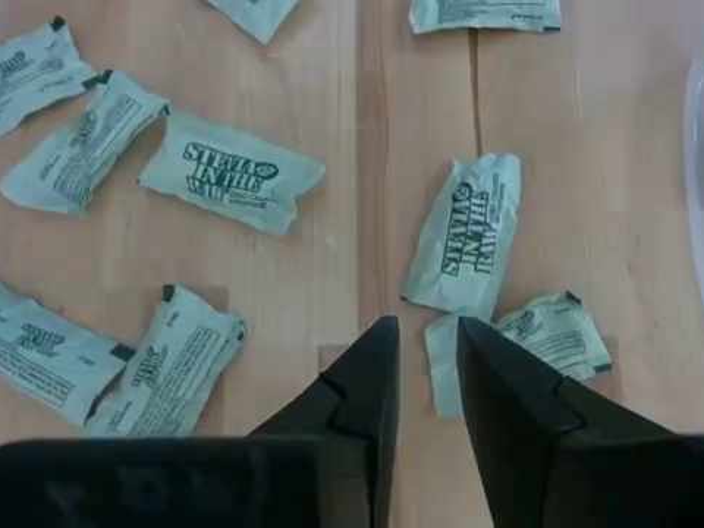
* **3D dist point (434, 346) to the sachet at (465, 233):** 3.9 centimeters
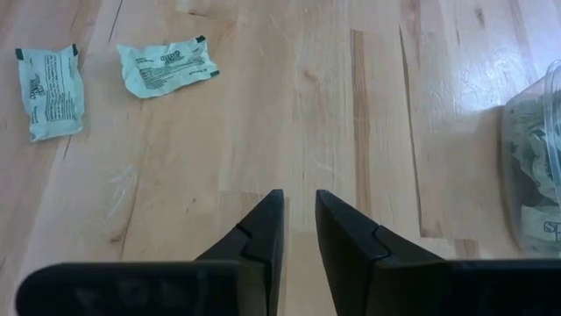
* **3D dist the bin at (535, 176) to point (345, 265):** 18.6 centimeters
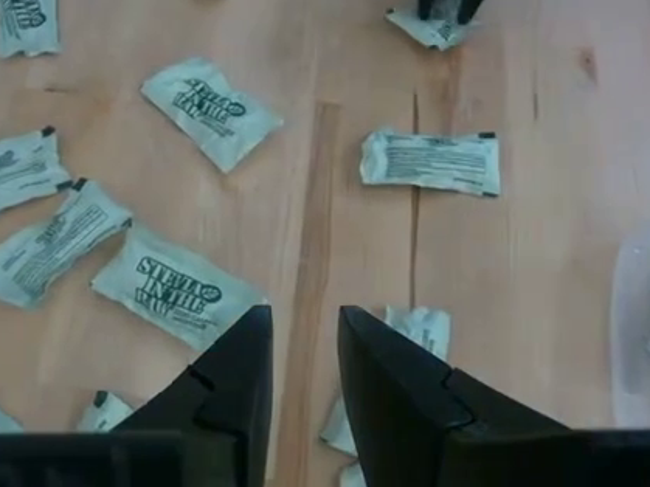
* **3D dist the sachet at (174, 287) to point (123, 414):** 4.7 centimeters
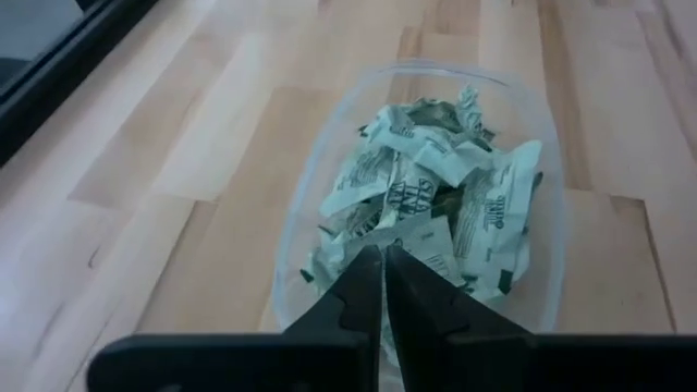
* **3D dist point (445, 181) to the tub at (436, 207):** 1.1 centimeters
